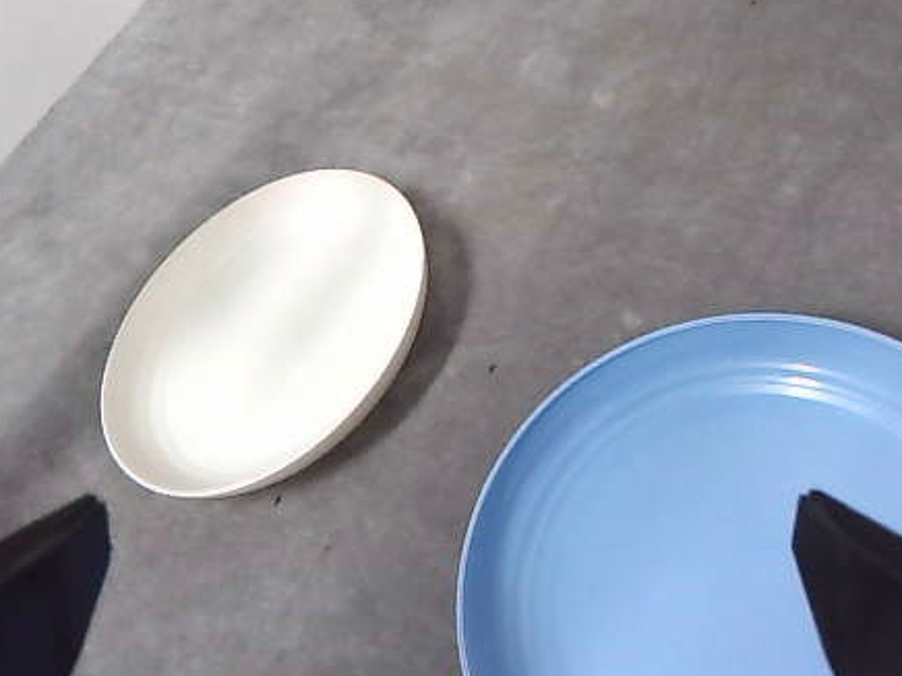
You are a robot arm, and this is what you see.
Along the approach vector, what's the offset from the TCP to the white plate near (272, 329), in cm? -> 37 cm
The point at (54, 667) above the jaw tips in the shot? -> no
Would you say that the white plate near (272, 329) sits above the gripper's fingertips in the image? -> yes
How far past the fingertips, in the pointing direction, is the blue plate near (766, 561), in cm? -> 17 cm
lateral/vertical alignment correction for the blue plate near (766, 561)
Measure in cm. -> right by 11 cm, down by 13 cm
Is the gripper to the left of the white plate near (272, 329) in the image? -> no
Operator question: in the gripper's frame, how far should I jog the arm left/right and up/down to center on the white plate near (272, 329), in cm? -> left by 10 cm, down by 13 cm
